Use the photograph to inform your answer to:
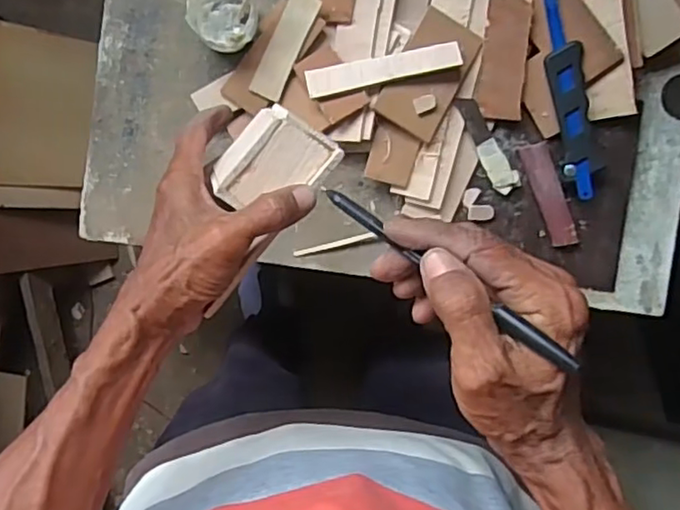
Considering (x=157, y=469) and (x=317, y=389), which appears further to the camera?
(x=317, y=389)

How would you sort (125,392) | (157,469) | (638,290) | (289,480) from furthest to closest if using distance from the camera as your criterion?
(638,290) > (157,469) > (289,480) > (125,392)

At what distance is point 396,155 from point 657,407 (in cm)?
86.7

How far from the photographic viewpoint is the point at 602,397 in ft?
4.016

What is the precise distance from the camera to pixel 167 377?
1.189 meters

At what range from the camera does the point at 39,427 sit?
30.9 cm

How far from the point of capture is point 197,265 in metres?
0.329

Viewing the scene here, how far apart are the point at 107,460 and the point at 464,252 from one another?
21.2cm

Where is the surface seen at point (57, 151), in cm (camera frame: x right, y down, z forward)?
(-46.4, -17.1, 97.9)

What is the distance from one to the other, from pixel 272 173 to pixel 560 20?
1.179ft

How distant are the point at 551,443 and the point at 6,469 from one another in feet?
0.862

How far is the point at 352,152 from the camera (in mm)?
607

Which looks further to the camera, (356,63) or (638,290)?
(638,290)

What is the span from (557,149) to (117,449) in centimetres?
46.5

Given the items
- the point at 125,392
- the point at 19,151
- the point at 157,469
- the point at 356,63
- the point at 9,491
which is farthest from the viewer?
the point at 19,151

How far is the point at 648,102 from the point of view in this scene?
2.002 ft

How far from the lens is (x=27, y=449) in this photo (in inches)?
11.91

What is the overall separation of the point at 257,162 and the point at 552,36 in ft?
1.167

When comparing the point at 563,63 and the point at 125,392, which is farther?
the point at 563,63

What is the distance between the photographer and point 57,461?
0.303 metres

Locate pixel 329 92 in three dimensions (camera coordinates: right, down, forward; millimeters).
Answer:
(-11, -148, 567)

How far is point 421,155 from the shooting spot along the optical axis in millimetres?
592

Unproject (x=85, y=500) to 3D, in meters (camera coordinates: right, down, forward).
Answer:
(-0.130, 0.124, 0.313)
